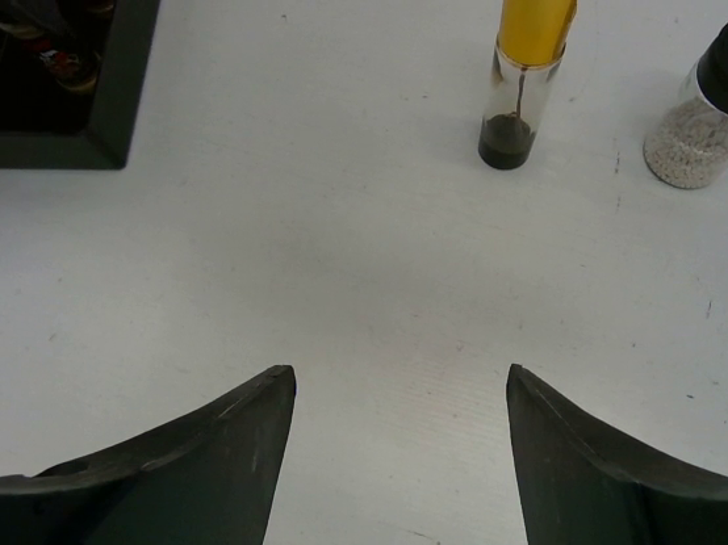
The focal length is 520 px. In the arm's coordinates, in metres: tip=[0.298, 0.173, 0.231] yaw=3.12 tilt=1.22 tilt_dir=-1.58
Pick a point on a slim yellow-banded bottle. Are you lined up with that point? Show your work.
Slim yellow-banded bottle: at (526, 79)
Where the gripper would land, going straight down: (418, 448)
Gap right in the picture ~ 0.067 m
Gap up in the picture ~ 0.214 m
Picture right, in the arm's axes = (cos(yaw), sin(yaw)) = (cos(3.12), sin(3.12)) = (-1.000, 0.022)
Picture up, in the arm's axes = (-sin(yaw), cos(yaw)) = (-0.022, -1.000)
Move = gap right * picture right + gap up * picture up = 0.067 * (-1.000, 0.022) + 0.214 * (-0.022, -1.000) = (-0.072, -0.213) m
New position = tip + move = (0.298, 0.173) + (-0.072, -0.213) = (0.226, -0.040) m
Distance to move = sqrt((-0.072)**2 + (-0.213)**2) = 0.225 m
Lined up (within 0.02 m)? 0.225 >= 0.02, so no
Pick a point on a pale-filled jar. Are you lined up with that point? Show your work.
Pale-filled jar: at (723, 112)
Where the gripper would land, going straight down: (418, 448)
Gap right in the picture ~ 0.196 m
Gap up in the picture ~ 0.203 m
Picture right, in the arm's axes = (cos(yaw), sin(yaw)) = (cos(3.12), sin(3.12)) = (-1.000, 0.022)
Picture up, in the arm's axes = (-sin(yaw), cos(yaw)) = (-0.022, -1.000)
Move = gap right * picture right + gap up * picture up = 0.196 * (-1.000, 0.022) + 0.203 * (-0.022, -1.000) = (-0.200, -0.199) m
New position = tip + move = (0.298, 0.173) + (-0.200, -0.199) = (0.098, -0.026) m
Distance to move = sqrt((-0.200)**2 + (-0.199)**2) = 0.282 m
Lined up (within 0.02 m)? 0.282 >= 0.02, so no
